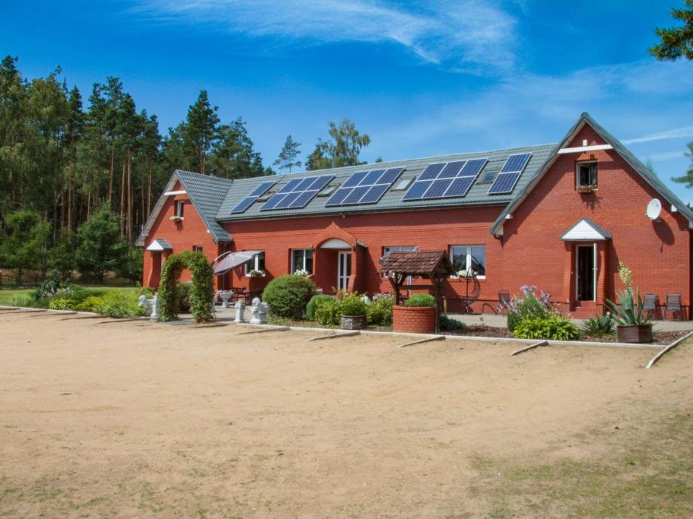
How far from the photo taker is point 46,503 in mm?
4601

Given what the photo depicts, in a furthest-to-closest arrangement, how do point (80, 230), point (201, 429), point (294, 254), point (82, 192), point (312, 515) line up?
1. point (82, 192)
2. point (80, 230)
3. point (294, 254)
4. point (201, 429)
5. point (312, 515)

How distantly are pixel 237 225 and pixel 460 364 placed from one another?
2068cm

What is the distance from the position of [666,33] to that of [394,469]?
5739mm

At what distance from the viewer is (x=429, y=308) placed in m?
15.1

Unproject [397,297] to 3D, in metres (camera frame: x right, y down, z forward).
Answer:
(1.37, 1.02, 16.33)

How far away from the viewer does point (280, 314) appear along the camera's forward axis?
19235mm

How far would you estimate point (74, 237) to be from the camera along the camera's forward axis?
4755cm

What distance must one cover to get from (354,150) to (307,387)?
150 ft

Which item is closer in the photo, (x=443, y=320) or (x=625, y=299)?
(x=625, y=299)

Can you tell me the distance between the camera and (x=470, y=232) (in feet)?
74.8

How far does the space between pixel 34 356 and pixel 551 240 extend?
1557cm

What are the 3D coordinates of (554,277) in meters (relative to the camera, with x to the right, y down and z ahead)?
(6.94, 0.61, 20.16)

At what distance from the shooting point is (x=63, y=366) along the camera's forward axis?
10850 mm

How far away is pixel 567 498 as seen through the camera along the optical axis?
471cm

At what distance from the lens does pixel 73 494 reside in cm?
478

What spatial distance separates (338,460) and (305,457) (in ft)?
1.03

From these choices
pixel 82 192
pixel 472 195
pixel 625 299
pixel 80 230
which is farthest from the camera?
pixel 82 192

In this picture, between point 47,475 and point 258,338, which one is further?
point 258,338

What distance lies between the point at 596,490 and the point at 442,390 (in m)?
3.92

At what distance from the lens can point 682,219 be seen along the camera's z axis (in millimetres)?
18261

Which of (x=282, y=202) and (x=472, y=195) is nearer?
(x=472, y=195)

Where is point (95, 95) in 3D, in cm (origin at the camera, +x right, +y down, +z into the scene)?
(-2309, -1513, 5671)
